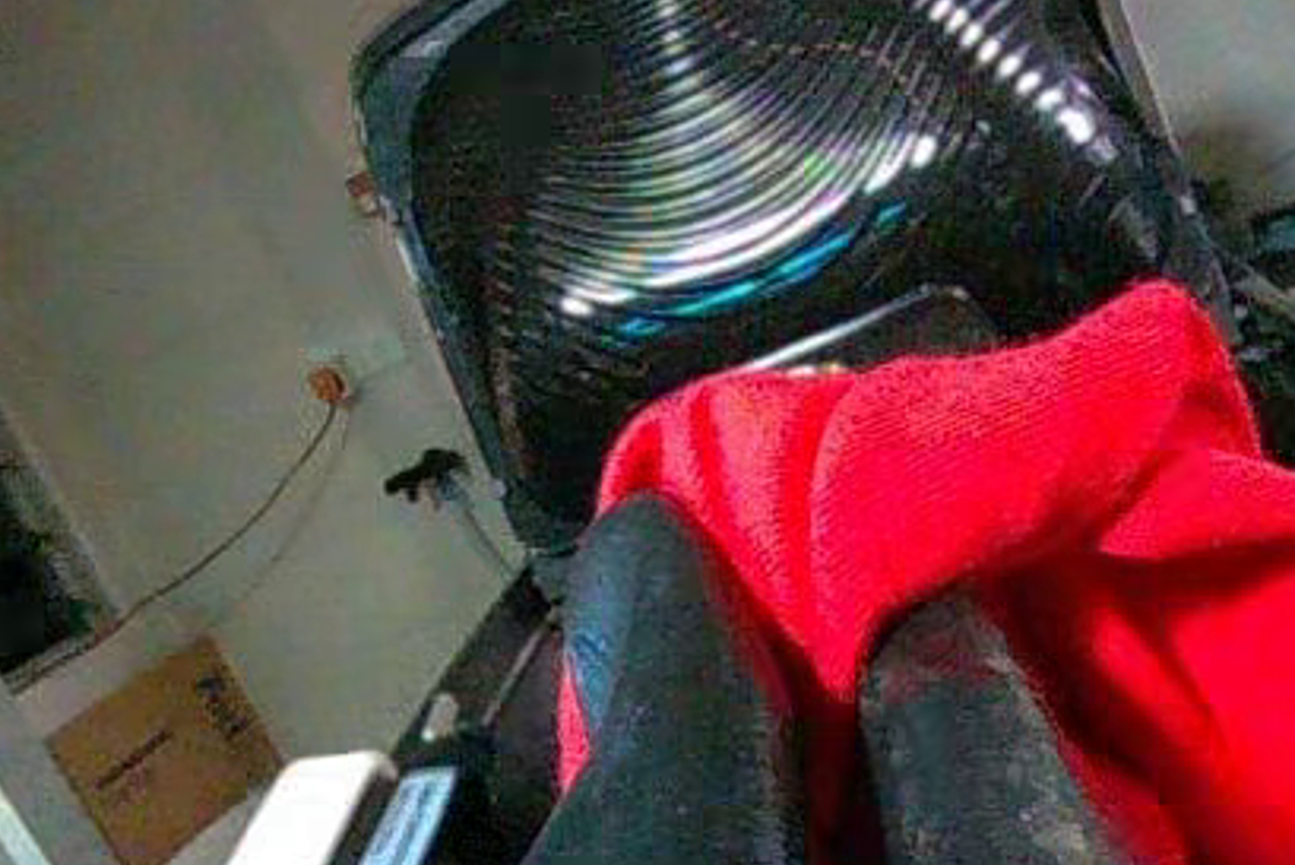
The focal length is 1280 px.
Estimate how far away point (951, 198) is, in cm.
74.8
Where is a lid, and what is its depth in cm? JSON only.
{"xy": [783, 83], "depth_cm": 76.1}
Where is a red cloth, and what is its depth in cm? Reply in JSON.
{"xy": [1242, 644], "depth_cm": 9.9}
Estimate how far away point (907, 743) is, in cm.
7.2
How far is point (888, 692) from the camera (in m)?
0.075
